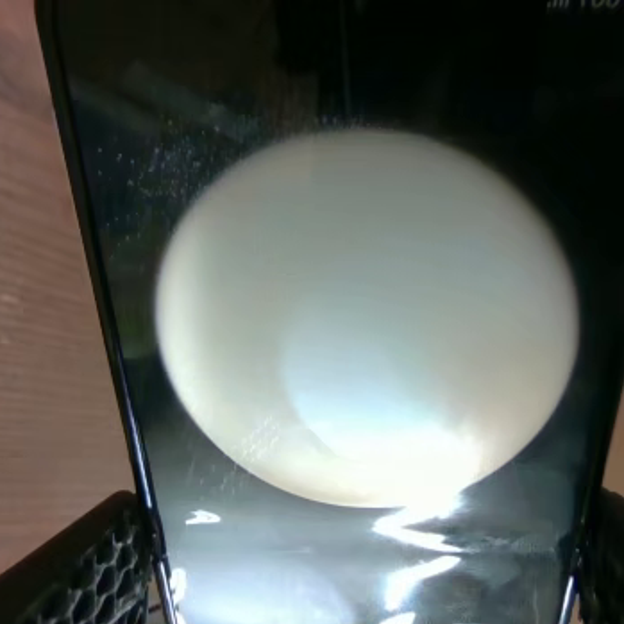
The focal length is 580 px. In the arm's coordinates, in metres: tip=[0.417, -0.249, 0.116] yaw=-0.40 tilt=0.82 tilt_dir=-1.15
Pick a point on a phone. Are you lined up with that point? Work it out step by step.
Phone: pixel (542, 83)
Where the gripper would land, going straight down: (365, 528)
Error right in the image ~ 0.036 m
Error up in the image ~ 0.060 m
Image right, in the arm's axes = (cos(yaw), sin(yaw)) = (cos(-0.40), sin(-0.40)) = (0.921, -0.389)
Image up, in the arm's axes = (-sin(yaw), cos(yaw)) = (0.389, 0.921)
Move = error right * image right + error up * image up = 0.036 * (0.921, -0.389) + 0.060 * (0.389, 0.921) = (0.056, 0.041) m
New position = tip + move = (0.417, -0.249) + (0.056, 0.041) = (0.473, -0.208) m
Distance to move = sqrt(0.056**2 + 0.041**2) = 0.069 m
Lined up (within 0.02 m)? 0.069 >= 0.02, so no
